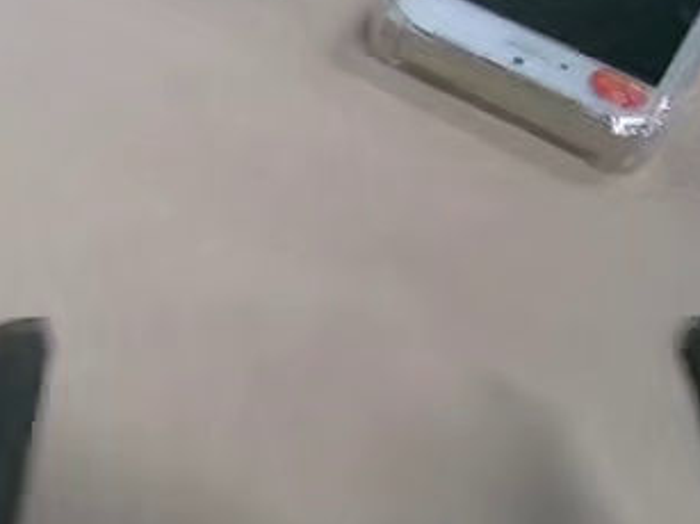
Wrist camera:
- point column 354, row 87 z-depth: 7 inches
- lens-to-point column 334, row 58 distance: 7 inches
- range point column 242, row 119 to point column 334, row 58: 1 inch
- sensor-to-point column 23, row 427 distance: 3 inches
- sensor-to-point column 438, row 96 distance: 7 inches
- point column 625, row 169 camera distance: 7 inches
